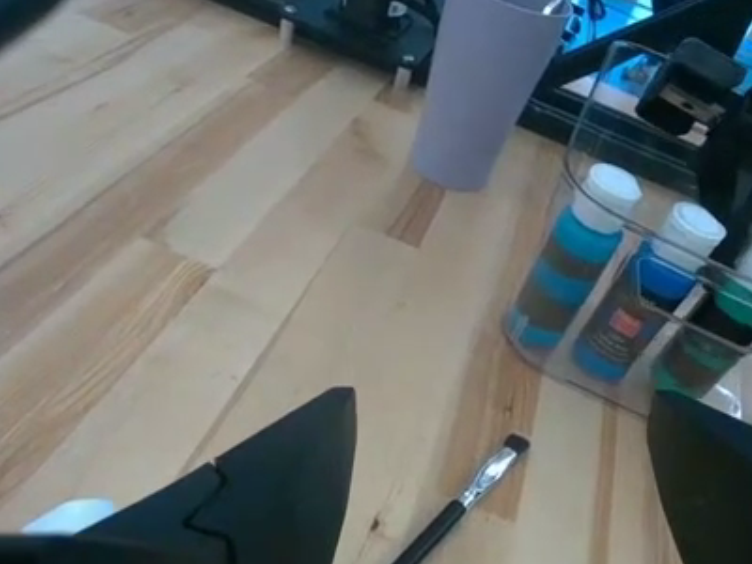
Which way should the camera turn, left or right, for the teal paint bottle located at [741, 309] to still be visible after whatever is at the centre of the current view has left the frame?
right
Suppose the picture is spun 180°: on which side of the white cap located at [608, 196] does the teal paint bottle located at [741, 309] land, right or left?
left
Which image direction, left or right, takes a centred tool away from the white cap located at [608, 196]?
left
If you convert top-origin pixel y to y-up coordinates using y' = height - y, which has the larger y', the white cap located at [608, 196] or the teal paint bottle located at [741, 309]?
the white cap
